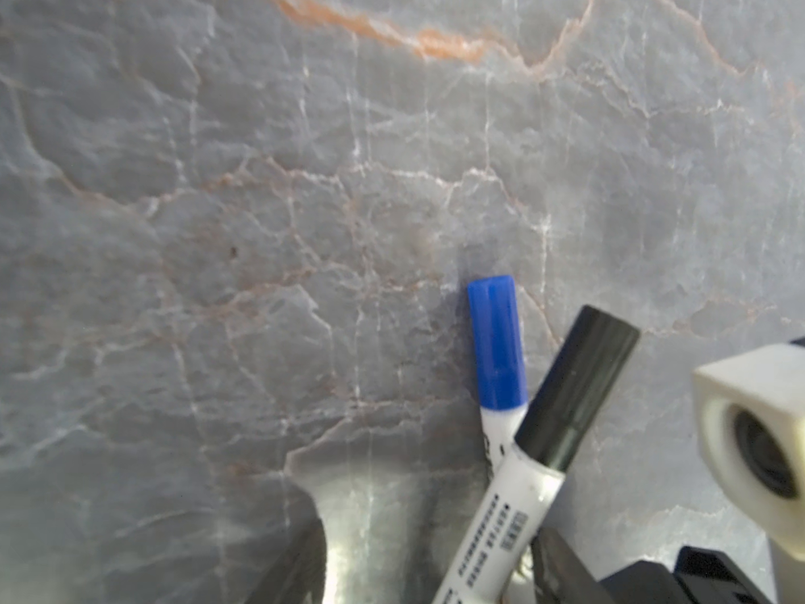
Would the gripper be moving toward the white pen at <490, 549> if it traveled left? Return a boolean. false
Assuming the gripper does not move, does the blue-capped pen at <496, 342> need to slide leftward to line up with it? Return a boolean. true
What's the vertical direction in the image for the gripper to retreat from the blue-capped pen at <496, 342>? down
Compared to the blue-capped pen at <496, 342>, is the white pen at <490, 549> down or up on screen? down
